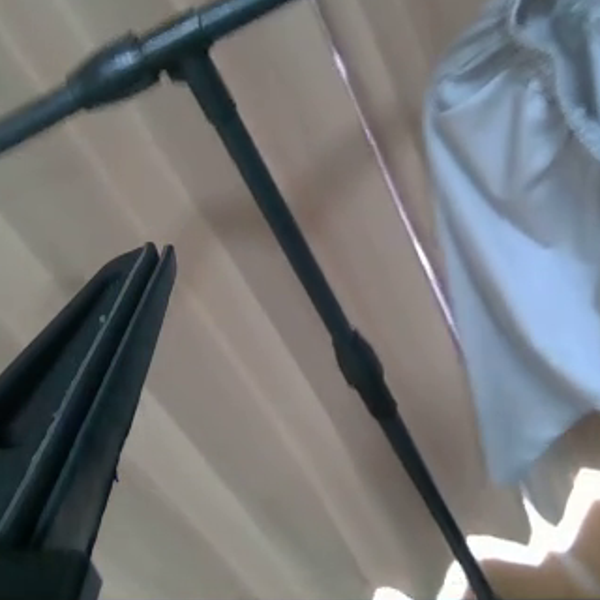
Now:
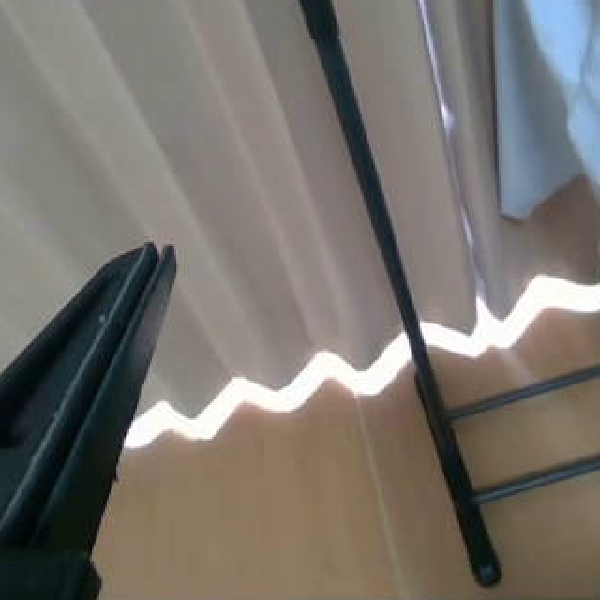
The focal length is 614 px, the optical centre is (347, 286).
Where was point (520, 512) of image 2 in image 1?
out of view
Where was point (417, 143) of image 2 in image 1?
[452, 398]
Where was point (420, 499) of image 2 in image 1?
out of view
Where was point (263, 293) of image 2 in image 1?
[318, 553]
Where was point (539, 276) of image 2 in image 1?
[582, 470]
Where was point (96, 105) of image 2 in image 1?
[145, 432]
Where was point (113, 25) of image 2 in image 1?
[158, 365]
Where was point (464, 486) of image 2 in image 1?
out of view
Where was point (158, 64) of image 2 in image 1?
[202, 387]
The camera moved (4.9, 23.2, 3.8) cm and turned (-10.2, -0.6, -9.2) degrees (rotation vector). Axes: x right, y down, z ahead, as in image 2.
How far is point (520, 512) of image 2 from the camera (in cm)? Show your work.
Same point in image 1: out of view, so can't triangulate
Estimated depth ≈ 94.9 cm
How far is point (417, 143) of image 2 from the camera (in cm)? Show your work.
Same point in image 1: (452, 398)
Lens distortion: small
Without the rotation = (452, 398) rotated by (10.2, 0.6, 9.2) degrees = (446, 304)
Disparity in y = 304 - 143 = 161 px
Pixels from centre = 304 - 286 = 18 px
Depth = (focal length * move down - pixels from centre * move ahead) / disparity = (614 * 23.2 - 18 * 3.8) / 161 = (14244.8 - 68.4) / 161 = 14176.4 / 161 = 88.1 cm
